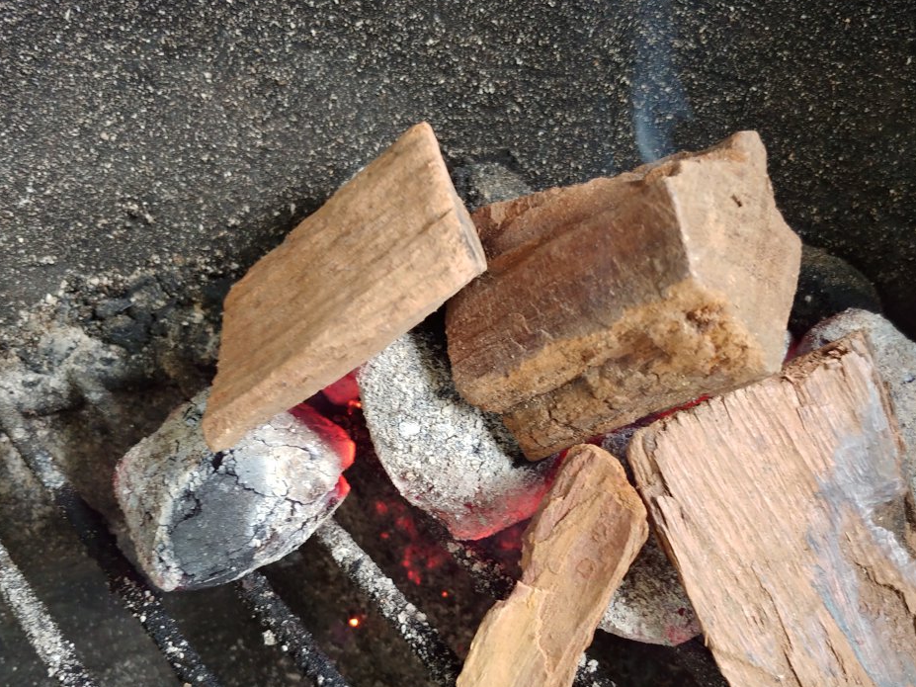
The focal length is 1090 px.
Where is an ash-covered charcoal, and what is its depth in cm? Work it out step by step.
Position in the image: (229, 494)
Edge pixels: (129, 528), (353, 455)
Apparent span = √((353 − 129)² + (528 − 455)²) = 236 px
True span ≈ 5.3 cm
Depth = focal length × true span / apparent span = 1090 × 5.3 / 236 = 24.5 cm
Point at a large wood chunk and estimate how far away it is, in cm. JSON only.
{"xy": [813, 561], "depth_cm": 23.1}
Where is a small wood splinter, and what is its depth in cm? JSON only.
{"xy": [556, 595], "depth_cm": 23.3}
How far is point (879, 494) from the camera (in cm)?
23.3
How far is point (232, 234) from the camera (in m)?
0.269
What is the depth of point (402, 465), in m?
0.247
